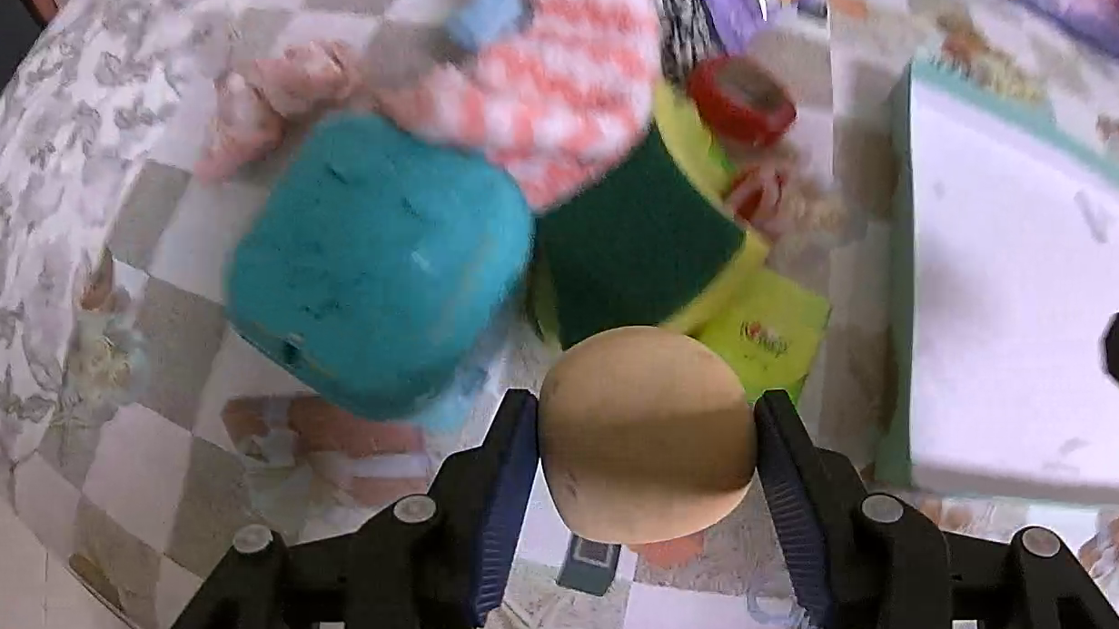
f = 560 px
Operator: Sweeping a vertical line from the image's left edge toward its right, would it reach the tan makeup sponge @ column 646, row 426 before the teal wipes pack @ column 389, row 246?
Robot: No
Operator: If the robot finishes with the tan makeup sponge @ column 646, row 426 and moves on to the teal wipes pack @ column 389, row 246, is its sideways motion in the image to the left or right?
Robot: Left
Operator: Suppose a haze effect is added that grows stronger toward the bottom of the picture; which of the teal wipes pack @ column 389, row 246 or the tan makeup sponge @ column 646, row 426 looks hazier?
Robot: The tan makeup sponge
